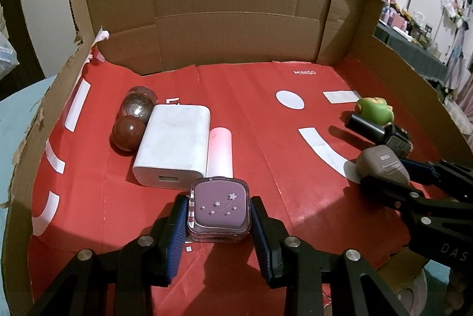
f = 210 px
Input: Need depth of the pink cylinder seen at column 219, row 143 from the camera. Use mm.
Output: ~138 millimetres
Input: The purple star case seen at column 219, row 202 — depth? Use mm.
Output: ~110 millimetres
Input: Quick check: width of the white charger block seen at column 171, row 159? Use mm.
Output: ~44 millimetres
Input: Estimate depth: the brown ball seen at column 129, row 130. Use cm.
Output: ~13.7 centimetres
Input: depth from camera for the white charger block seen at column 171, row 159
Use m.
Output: ~0.120 metres
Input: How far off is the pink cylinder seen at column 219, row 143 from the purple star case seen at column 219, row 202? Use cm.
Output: ~4.3 centimetres
